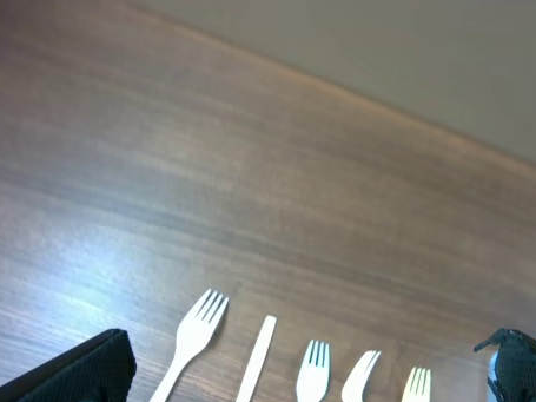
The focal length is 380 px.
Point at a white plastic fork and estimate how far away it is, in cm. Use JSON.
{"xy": [313, 369], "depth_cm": 33.4}
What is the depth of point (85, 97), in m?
0.414
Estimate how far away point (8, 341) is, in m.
0.305
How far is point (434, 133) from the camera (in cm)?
49.6
